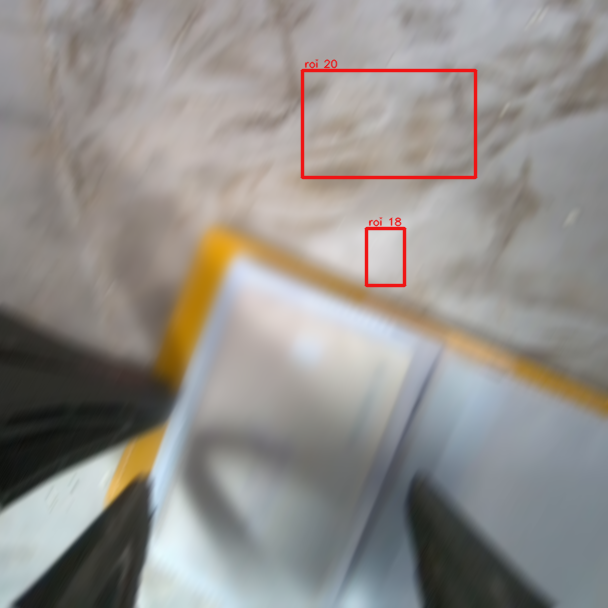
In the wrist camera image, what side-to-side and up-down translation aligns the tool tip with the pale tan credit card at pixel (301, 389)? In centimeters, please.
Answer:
right 0.8 centimeters, up 1.8 centimeters
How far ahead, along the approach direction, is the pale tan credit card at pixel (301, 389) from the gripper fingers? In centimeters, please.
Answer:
1.9 centimeters
